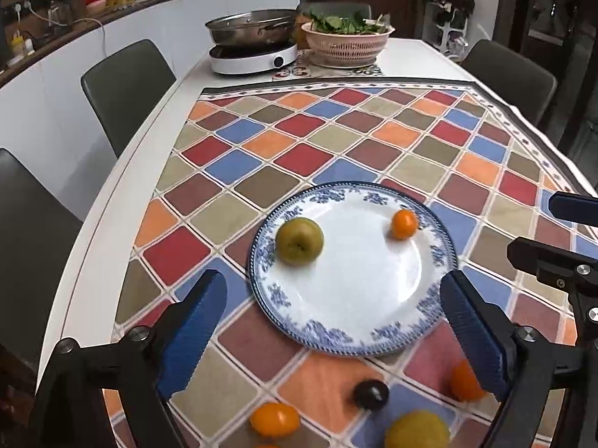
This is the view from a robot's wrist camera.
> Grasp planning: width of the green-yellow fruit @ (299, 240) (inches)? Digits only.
1.9
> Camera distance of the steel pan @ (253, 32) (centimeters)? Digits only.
62.8
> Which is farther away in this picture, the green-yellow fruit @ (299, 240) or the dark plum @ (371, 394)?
green-yellow fruit
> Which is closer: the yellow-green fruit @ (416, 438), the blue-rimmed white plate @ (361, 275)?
yellow-green fruit
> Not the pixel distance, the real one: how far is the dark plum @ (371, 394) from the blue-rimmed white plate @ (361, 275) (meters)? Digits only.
0.126
